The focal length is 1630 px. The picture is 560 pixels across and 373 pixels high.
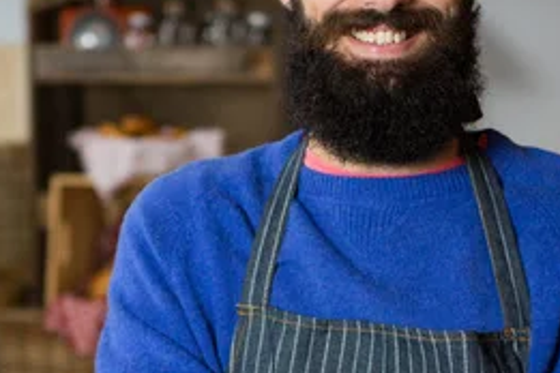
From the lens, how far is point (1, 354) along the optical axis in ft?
17.4

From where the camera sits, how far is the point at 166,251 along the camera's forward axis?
1779mm

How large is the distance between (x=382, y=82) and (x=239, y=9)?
16.1ft

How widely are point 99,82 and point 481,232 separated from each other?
17.2 feet

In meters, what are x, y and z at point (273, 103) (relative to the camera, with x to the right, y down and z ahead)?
(-0.03, -0.33, 6.58)

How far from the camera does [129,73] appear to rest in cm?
634

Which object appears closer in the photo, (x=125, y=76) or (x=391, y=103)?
(x=391, y=103)

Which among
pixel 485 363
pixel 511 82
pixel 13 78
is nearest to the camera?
pixel 485 363

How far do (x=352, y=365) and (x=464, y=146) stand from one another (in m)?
0.30

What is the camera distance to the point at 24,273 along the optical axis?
6.81 meters

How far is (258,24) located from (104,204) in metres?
0.94

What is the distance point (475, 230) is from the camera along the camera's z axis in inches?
69.5

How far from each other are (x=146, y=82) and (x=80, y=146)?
0.80m

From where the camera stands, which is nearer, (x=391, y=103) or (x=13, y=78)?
(x=391, y=103)

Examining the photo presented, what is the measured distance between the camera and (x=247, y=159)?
1883 millimetres

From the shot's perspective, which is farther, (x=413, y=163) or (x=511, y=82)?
(x=511, y=82)

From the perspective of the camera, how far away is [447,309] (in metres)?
1.72

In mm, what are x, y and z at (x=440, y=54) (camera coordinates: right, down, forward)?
(169, -138, 1737)

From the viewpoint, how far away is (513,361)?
5.63 ft

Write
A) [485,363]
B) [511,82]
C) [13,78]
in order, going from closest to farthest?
1. [485,363]
2. [511,82]
3. [13,78]

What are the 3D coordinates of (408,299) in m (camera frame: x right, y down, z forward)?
(0.14, 0.12, 1.72)

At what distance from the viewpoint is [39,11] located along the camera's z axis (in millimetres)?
6689

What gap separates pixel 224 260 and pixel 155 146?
13.2ft
